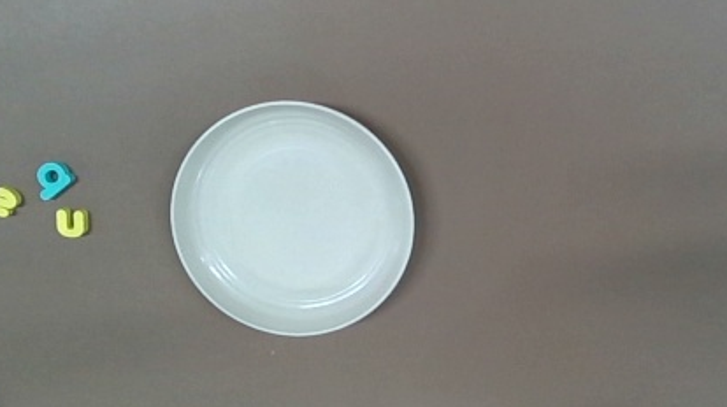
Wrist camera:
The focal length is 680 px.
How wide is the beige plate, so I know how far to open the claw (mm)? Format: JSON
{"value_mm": 200}

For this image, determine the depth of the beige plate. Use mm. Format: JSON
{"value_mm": 574}

